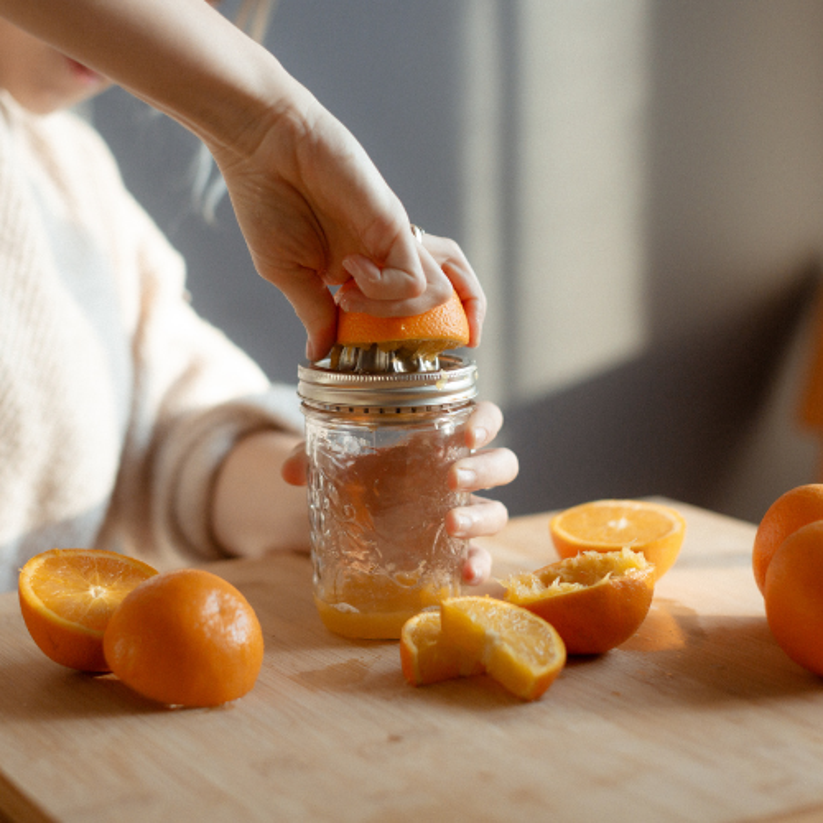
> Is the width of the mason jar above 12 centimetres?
no
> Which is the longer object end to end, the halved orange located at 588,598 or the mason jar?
the mason jar
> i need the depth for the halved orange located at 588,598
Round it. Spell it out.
sixty-two centimetres
